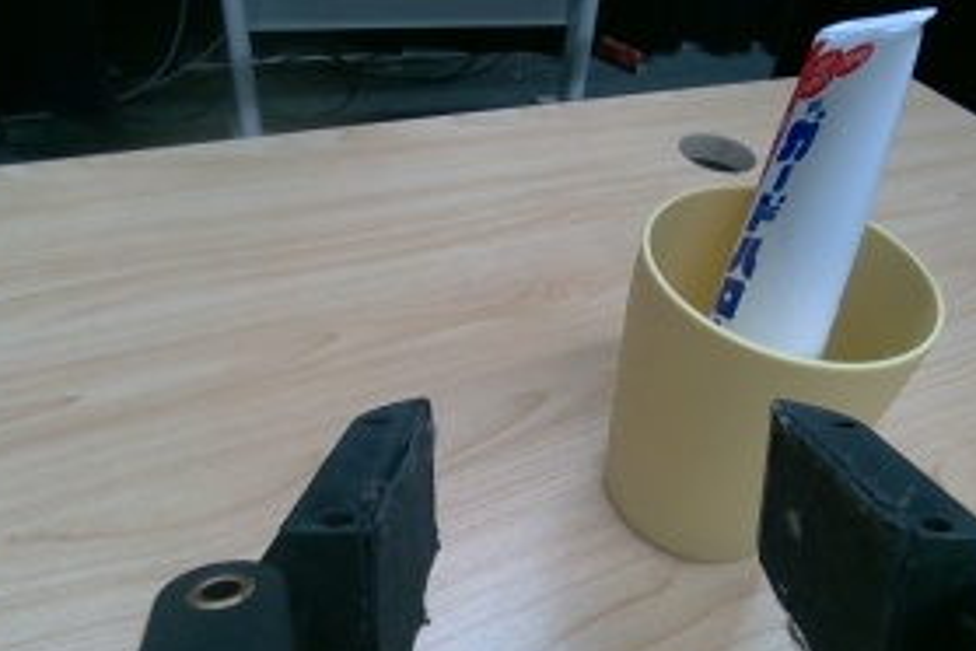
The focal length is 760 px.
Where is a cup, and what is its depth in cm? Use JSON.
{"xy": [701, 383], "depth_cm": 20.3}
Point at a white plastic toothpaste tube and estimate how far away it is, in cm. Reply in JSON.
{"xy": [792, 257], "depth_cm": 21.3}
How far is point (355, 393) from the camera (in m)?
0.30
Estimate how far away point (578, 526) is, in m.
0.27
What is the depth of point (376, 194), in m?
0.40
